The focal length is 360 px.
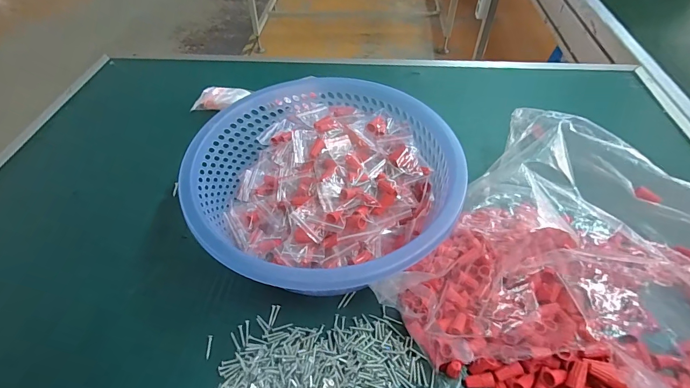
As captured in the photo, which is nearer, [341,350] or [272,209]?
[341,350]

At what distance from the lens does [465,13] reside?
1945 millimetres

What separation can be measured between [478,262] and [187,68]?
2.218ft

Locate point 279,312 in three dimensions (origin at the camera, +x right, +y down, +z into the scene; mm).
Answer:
(-67, 117, 362)

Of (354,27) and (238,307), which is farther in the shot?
(354,27)

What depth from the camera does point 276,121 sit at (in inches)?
18.10

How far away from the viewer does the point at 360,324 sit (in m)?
0.354

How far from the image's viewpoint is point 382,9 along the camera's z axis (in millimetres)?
2304

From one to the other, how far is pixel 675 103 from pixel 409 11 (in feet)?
6.550

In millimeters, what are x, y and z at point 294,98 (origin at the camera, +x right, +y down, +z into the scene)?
(-65, -121, 451)

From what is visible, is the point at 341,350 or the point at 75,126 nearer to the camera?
the point at 341,350

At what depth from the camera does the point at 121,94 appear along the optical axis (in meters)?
0.652

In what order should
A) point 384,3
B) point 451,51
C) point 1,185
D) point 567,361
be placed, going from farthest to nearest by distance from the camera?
point 384,3, point 451,51, point 1,185, point 567,361

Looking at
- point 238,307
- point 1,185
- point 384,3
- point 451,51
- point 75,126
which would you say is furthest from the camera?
point 384,3

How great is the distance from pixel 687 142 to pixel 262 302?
0.590 m

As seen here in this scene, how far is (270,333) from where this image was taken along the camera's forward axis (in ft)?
1.139

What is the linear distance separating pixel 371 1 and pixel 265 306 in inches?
97.76

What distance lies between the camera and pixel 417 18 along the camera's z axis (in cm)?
224.1

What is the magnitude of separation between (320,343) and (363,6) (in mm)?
2442

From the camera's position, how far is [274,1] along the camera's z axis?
246.7cm

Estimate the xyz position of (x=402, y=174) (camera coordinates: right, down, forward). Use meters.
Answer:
(0.060, -0.021, 0.388)

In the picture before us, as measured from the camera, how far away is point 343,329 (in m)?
0.352

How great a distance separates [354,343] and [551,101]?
525 millimetres
